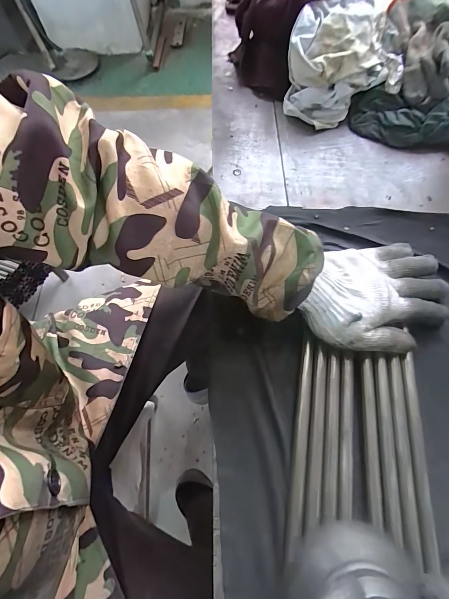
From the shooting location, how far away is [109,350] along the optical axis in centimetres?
41.1

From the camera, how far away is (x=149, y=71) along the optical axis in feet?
5.17

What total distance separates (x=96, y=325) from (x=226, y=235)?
0.27 meters

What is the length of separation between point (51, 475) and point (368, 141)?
22.68 inches

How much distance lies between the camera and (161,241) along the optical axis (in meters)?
0.24

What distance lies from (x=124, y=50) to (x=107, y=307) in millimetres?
1662

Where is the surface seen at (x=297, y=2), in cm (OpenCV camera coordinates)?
(11.5, -46.9, 47.9)

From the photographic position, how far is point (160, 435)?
922mm

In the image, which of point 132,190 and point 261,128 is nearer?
point 132,190

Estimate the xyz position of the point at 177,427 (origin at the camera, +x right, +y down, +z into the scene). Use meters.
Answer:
(-0.145, 0.393, 0.932)

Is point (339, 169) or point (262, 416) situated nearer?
point (262, 416)

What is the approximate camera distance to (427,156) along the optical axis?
0.46m

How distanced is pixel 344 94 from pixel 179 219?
414 mm

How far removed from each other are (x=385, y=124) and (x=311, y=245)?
355 millimetres

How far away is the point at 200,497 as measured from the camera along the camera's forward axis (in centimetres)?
69.3

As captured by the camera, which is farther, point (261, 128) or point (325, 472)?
point (261, 128)

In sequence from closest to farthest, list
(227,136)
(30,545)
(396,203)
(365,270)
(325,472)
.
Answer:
(30,545)
(325,472)
(365,270)
(396,203)
(227,136)

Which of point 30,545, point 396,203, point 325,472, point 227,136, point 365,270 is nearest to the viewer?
point 30,545

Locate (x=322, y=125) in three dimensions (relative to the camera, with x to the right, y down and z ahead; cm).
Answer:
(15.7, -27.9, 48.7)

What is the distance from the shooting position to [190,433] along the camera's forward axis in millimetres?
928

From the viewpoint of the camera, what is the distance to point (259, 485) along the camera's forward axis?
10.83 inches

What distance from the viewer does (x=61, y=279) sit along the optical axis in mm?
1118

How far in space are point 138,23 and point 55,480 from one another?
5.740 feet
